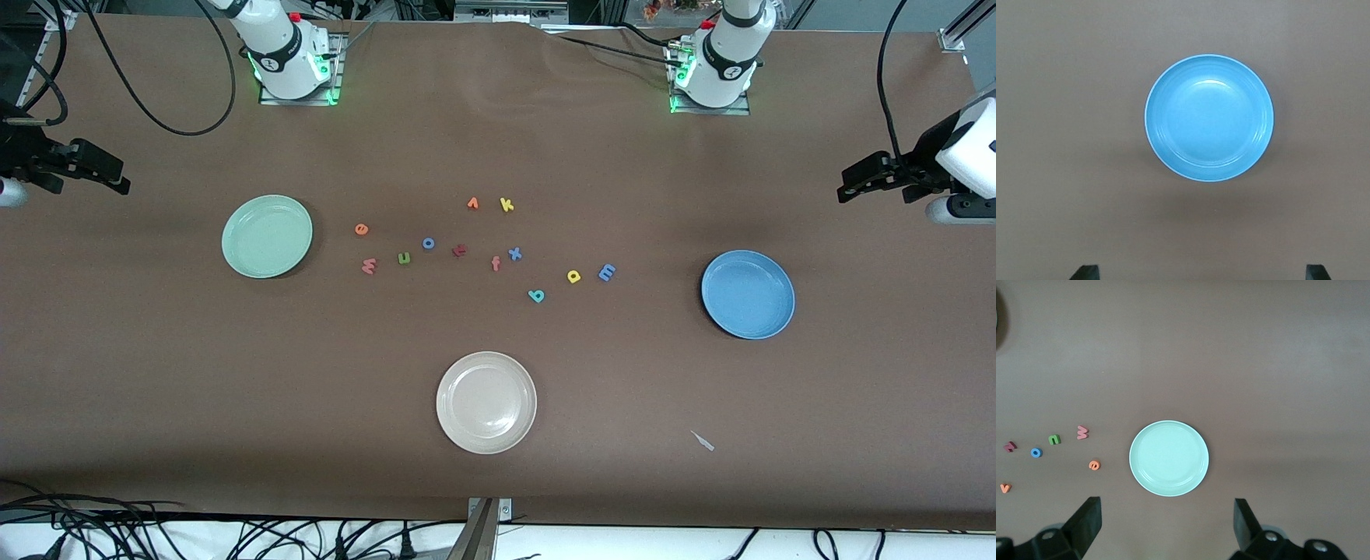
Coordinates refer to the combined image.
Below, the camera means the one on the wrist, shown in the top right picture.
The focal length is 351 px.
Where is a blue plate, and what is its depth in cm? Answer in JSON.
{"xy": [1210, 118], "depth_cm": 55.4}
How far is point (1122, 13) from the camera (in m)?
0.53
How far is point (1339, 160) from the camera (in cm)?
57.9
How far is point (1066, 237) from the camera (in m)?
0.59
